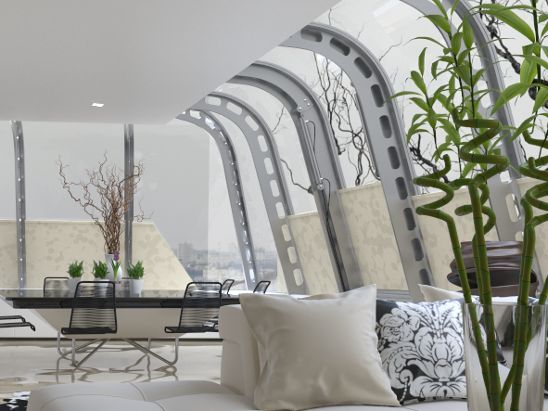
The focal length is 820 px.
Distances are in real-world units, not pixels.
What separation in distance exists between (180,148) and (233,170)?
83 cm

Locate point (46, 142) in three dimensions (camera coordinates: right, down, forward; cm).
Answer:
(-324, -90, 1168)

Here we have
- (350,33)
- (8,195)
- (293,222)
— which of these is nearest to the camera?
(350,33)

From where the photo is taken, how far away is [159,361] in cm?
915

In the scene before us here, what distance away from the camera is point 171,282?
12.3 m

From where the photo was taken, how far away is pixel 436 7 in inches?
243

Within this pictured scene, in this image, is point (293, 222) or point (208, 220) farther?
point (208, 220)

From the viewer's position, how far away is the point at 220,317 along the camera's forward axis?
406 cm

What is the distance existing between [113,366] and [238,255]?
402 centimetres

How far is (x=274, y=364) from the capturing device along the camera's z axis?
329 cm

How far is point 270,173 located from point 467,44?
891cm

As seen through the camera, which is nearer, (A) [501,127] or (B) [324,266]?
(A) [501,127]

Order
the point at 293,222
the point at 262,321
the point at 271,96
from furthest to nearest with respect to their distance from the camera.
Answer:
the point at 293,222
the point at 271,96
the point at 262,321

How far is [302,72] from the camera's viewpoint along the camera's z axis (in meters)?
8.77

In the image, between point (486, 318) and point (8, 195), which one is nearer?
point (486, 318)

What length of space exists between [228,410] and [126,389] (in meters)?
0.67

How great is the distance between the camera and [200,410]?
3.18 meters

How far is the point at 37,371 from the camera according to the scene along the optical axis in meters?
8.08

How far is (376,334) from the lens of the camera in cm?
353

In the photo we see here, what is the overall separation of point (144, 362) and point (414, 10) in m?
4.80

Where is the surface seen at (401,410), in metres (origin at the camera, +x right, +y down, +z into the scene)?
(0.49, 0.79, 3.18)

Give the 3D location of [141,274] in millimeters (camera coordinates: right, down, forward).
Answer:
(-1474, 763, 9084)

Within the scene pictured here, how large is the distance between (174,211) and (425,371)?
9.01 m
